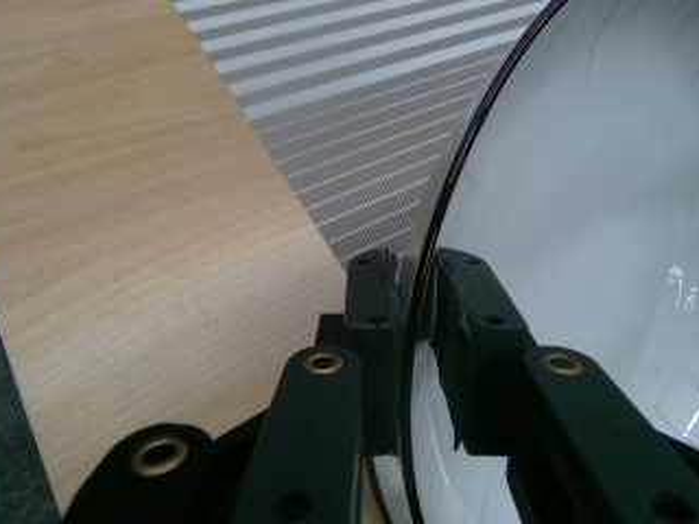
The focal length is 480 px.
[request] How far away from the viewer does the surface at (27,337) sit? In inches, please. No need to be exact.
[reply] approximately 9 inches
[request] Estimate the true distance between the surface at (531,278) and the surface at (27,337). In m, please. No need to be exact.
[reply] approximately 0.22 meters
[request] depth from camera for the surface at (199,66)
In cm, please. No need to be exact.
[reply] approximately 32 centimeters
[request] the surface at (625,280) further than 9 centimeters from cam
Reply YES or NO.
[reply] YES
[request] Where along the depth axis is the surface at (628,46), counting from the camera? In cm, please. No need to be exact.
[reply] approximately 12 centimeters
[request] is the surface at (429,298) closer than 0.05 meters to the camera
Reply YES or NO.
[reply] NO
